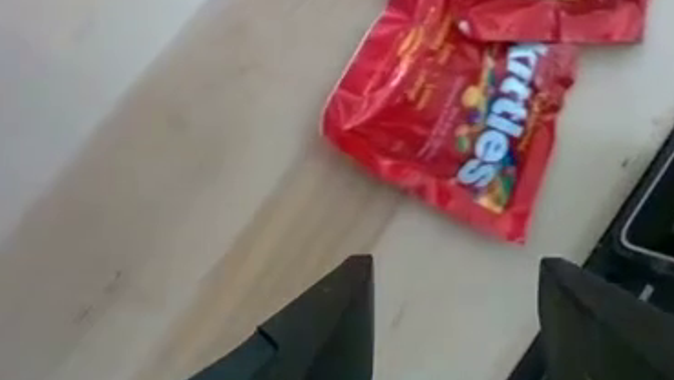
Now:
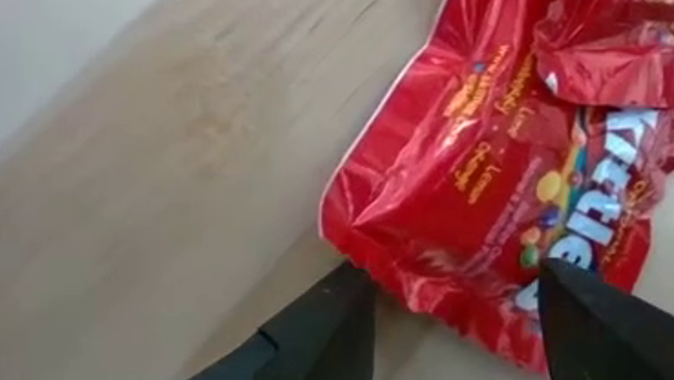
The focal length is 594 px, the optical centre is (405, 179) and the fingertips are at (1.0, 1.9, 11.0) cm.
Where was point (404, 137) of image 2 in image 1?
[373, 70]
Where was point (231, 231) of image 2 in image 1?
[268, 135]
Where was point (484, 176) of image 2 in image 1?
[426, 91]
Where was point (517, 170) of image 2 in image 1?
[448, 87]
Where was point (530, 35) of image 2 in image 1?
out of view
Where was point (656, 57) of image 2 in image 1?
[541, 7]
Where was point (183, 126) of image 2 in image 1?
[235, 71]
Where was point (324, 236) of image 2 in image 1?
[326, 137]
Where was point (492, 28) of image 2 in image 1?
out of view
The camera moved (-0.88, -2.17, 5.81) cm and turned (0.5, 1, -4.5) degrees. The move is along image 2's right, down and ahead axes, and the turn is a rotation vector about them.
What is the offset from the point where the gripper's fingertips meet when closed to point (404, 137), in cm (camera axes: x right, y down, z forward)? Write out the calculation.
Match in image 1: (373, 70)
Lens distortion: small
Corrected for the turn = (373, 70) rotated by (-0.5, -1, 4.5) degrees = (371, 73)
Disparity in y = 73 - 137 = -64 px
Pixels from centre = 73 - 179 = -106 px
Depth = (focal length * move down - pixels from centre * move ahead) / disparity = (594 * (-2.17) - (-106) * 5.81) / (-64) = (-1288.98 - (-615.86)) / (-64) = -673.12 / (-64) = 10.5 cm
Right of the camera = (x - centre x) * depth / focal length = (404 - 405) * 10.5 / 594 = 0.0 cm
Down from the camera = (y - centre y) * depth / focal length = (137 - 179) * 10.5 / 594 = -0.7 cm
From the fingertips = (right, down, depth) - fingertips = (0.0, -0.7, 10.5) - (1.0, 1.9, 11.0) = (-1.0, -2.6, -0.5) cm
Between the fingers? no
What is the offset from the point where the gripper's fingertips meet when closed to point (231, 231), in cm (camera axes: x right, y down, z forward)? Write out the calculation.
Match in image 1: (268, 135)
Lens distortion: small
Corrected for the turn = (268, 135) rotated by (-0.5, -1, 4.5) degrees = (261, 129)
Disparity in y = 129 - 231 = -102 px
Pixels from centre = 129 - 179 = -50 px
Depth = (focal length * move down - pixels from centre * move ahead) / disparity = (594 * (-2.17) - (-50) * 5.81) / (-102) = (-1288.98 - (-290.5)) / (-102) = -998.48 / (-102) = 9.8 cm
Right of the camera = (x - centre x) * depth / focal length = (231 - 405) * 9.8 / 594 = -2.9 cm
Down from the camera = (y - centre y) * depth / focal length = (231 - 179) * 9.8 / 594 = 0.9 cm
From the fingertips = (right, down, depth) - fingertips = (-2.9, 0.9, 9.8) - (1.0, 1.9, 11.0) = (-3.9, -1.0, -1.2) cm
Between the fingers? maybe
